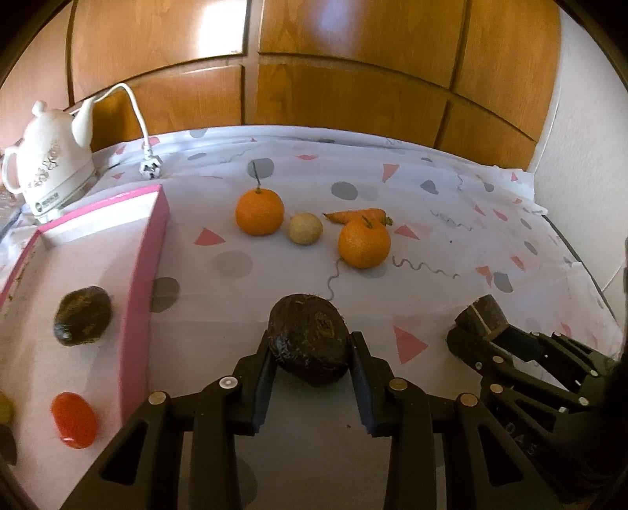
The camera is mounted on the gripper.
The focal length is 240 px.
For a two-finger grasp, how wide is the small tan round fruit at (305, 228)?
1.1 inches
I want to know how far the pink box is from the camera.
5.0 inches
depth of the dark brown round fruit at (310, 337)
3.7 inches
